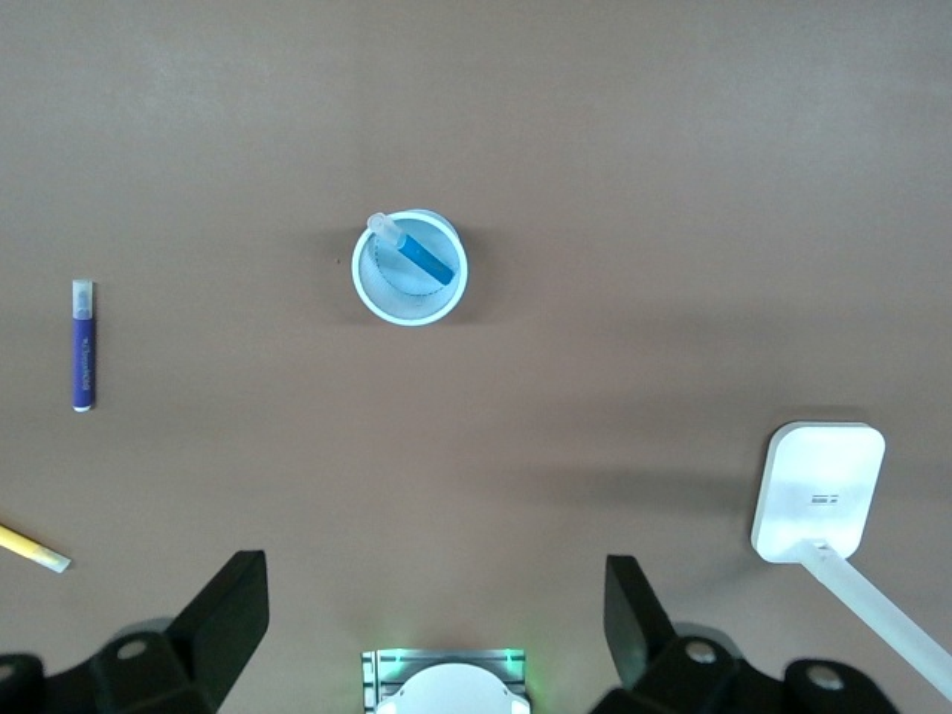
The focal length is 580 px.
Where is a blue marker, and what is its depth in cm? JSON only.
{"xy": [84, 326], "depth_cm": 54.3}
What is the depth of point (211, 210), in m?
0.53
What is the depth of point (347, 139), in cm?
51.0
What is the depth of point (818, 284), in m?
0.56
